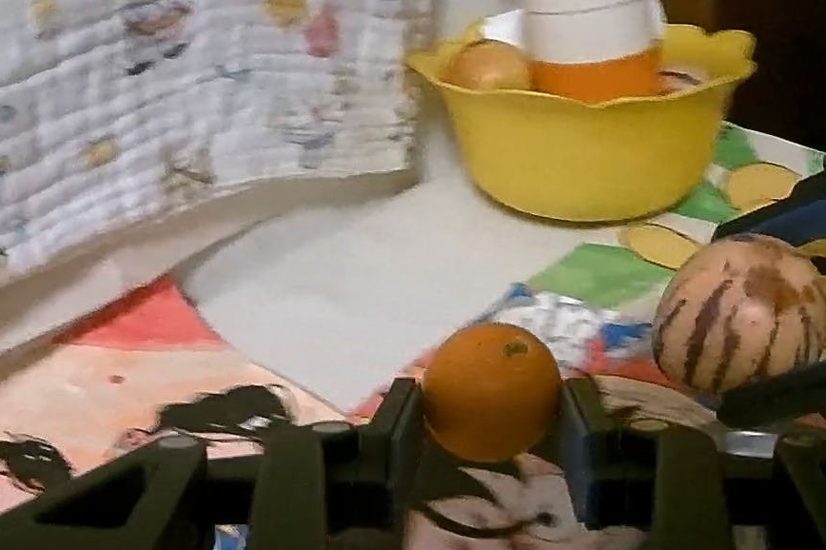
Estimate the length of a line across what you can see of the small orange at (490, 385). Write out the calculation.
Actual span ≈ 3.4 cm
Opposite edges: (482, 323), (501, 462)
Span in pixels = √((501 - 482)² + (462 - 323)²) = 140 px
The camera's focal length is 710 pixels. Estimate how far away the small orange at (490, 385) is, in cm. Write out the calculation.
Depth = focal length × actual span / span in pixels = 710 × 3.4 / 140 = 17.2 cm
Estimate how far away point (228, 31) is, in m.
0.34
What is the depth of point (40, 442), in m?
0.28
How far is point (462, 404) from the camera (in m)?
0.16
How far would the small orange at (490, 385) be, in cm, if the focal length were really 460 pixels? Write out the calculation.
Depth = focal length × actual span / span in pixels = 460 × 3.4 / 140 = 11.2 cm
